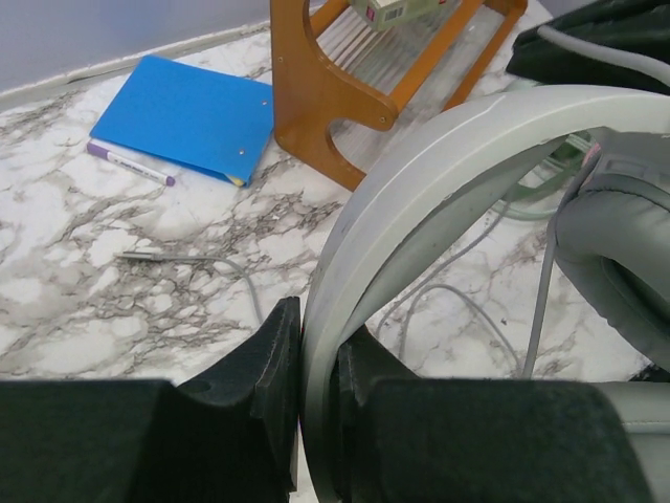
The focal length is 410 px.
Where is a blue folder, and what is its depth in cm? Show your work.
Pixel: (205, 121)
Opposite edges: (119, 91), (268, 140)
Size in pixels = √((268 - 119)² + (140 - 91)²) = 157 px
Actual size ≈ 22.6 cm
Depth = focal length · actual size / size in pixels = 410 · 22.6 / 157 = 59.0 cm
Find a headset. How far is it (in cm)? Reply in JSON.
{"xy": [431, 188], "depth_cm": 9.6}
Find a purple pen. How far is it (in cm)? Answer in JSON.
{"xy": [98, 151], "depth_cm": 53.1}
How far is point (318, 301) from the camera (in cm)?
11.2
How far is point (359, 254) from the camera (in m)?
0.102
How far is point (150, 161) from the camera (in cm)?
54.1
